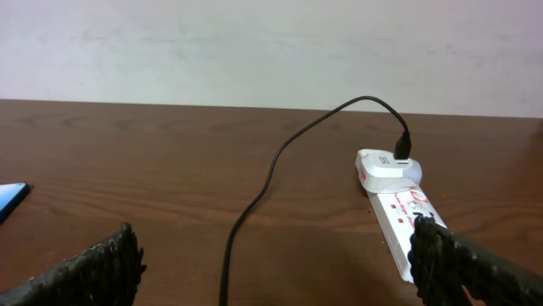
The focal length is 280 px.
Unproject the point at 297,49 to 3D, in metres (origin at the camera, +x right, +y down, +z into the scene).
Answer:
(0.058, -0.206, 0.555)

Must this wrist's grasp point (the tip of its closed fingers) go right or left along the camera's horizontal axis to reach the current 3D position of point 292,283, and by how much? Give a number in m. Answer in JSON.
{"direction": "right", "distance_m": 0.023}

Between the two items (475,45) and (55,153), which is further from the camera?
(475,45)

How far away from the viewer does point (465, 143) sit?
49.5 centimetres

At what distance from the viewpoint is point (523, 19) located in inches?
19.98

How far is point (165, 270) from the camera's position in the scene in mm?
271

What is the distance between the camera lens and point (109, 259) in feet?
0.255

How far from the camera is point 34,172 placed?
411 millimetres

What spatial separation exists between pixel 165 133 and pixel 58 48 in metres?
0.316

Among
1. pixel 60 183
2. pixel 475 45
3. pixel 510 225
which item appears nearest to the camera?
pixel 510 225

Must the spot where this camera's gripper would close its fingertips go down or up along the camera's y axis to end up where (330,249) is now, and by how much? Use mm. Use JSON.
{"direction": "down", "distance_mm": 70}

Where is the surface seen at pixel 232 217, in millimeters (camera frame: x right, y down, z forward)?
(-43, 79, 334)

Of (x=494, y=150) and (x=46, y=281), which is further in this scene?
(x=494, y=150)

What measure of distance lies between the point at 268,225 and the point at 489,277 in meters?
0.271

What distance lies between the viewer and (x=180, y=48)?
22.26 inches

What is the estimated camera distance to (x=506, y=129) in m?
0.543

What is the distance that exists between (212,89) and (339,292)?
1.580 ft

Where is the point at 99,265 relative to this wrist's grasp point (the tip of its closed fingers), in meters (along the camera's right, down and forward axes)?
(-0.046, -0.004, -0.021)

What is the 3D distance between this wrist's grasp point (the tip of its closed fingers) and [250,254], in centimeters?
20.8

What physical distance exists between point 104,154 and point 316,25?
0.446 metres

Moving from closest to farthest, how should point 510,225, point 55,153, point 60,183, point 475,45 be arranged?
point 510,225 < point 60,183 < point 55,153 < point 475,45

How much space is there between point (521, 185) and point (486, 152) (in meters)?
0.091

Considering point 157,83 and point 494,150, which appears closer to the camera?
point 494,150

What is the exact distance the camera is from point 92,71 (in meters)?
0.599

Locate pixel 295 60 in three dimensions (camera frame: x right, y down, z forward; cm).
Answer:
(5.6, -18.7, 56.6)

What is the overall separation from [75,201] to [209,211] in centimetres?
17.9

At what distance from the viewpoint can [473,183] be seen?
15.60 inches
